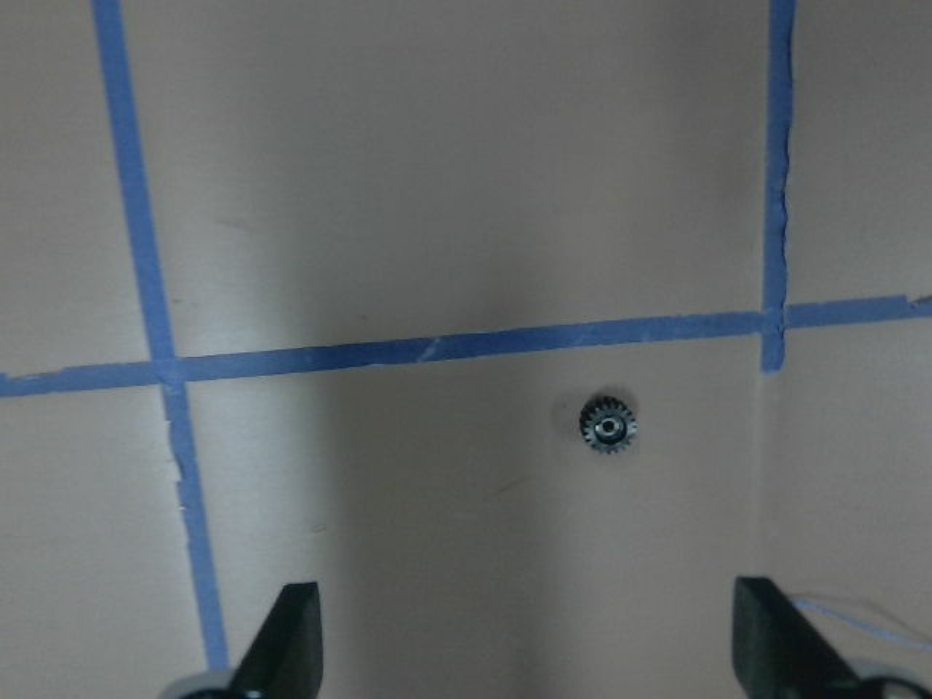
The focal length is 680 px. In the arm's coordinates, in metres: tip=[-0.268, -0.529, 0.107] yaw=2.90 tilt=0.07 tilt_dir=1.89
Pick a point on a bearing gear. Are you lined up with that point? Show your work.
Bearing gear: at (606, 421)
Going straight down, the gripper lands at: (490, 439)
Error right in the image ≈ 0.048 m
Error up in the image ≈ 0.008 m
Image right, in the arm's axes = (cos(yaw), sin(yaw)) = (cos(2.90), sin(2.90)) = (-0.971, 0.239)
Image up, in the arm's axes = (-sin(yaw), cos(yaw)) = (-0.239, -0.971)
Move = error right · image right + error up · image up = 0.048 · (-0.971, 0.239) + 0.008 · (-0.239, -0.971) = (-0.049, 0.004) m
Goal = tip + move = (-0.268, -0.529) + (-0.049, 0.004) = (-0.317, -0.525) m
Distance to move = √((-0.049)² + 0.004²) = 0.049 m
Lined up (within 0.02 m)? 0.049 ≥ 0.02, so no
